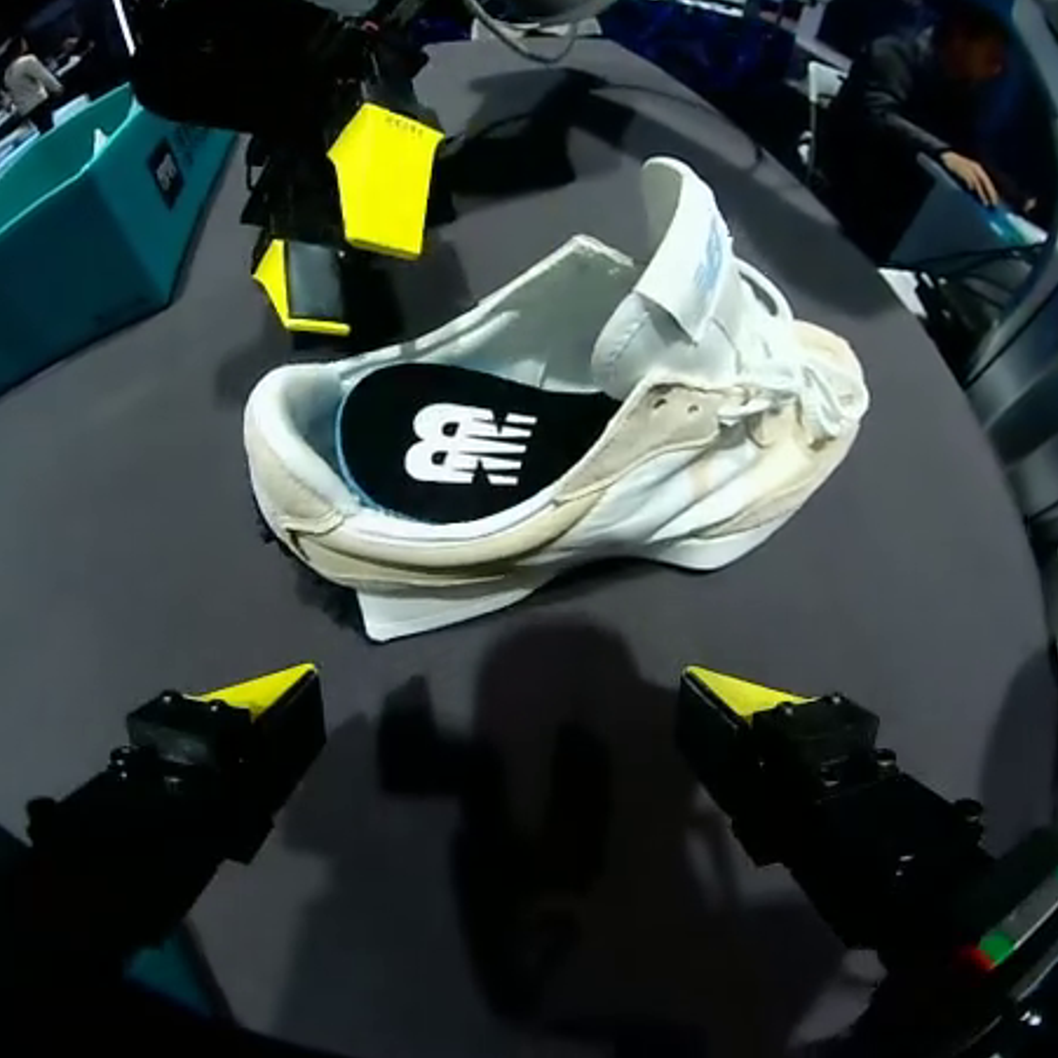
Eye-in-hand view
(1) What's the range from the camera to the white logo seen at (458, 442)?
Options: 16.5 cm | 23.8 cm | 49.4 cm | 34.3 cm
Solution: 16.5 cm
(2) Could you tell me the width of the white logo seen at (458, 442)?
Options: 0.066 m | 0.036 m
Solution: 0.036 m
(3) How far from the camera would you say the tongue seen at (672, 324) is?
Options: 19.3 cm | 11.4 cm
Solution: 11.4 cm
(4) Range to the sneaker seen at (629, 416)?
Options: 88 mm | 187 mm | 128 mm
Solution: 128 mm
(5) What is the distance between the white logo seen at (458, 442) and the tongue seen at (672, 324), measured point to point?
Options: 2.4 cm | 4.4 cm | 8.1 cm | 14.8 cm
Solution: 8.1 cm
